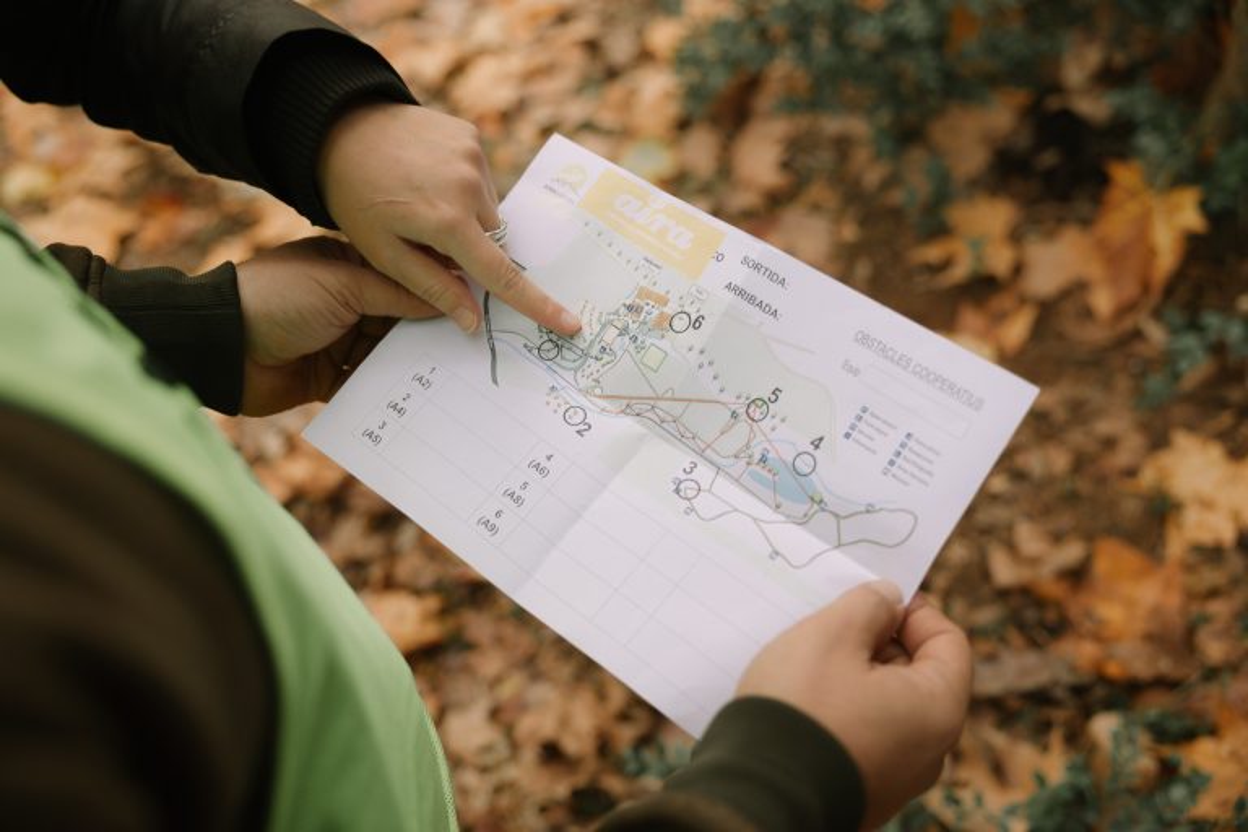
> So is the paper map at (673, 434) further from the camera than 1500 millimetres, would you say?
No
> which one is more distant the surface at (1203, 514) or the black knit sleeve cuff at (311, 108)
The surface at (1203, 514)
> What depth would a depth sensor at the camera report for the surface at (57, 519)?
395 millimetres
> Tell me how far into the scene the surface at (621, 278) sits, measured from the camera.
773 millimetres
